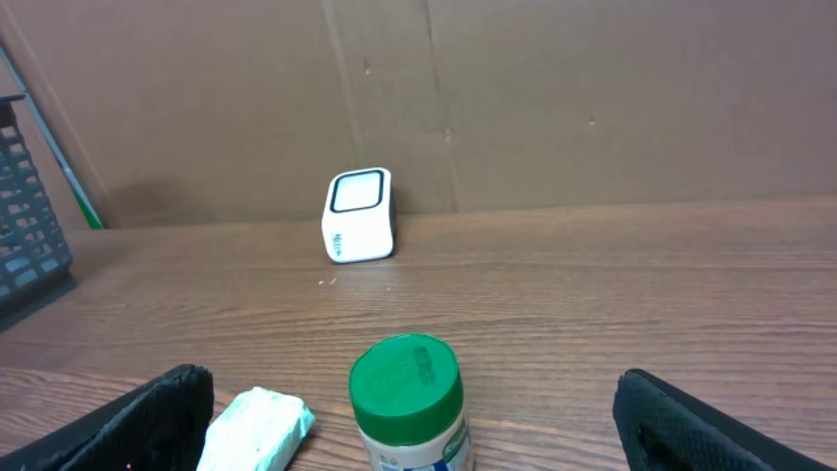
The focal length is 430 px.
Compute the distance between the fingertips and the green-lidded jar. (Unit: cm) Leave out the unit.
15.4

